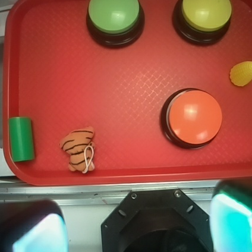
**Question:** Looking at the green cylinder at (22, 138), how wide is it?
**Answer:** 30 millimetres

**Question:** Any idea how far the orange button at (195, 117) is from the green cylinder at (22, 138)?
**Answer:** 236 millimetres

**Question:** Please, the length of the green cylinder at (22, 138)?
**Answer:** 61 millimetres

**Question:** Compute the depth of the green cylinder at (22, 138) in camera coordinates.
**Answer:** 263 millimetres

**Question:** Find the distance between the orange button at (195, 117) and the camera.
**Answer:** 252 millimetres

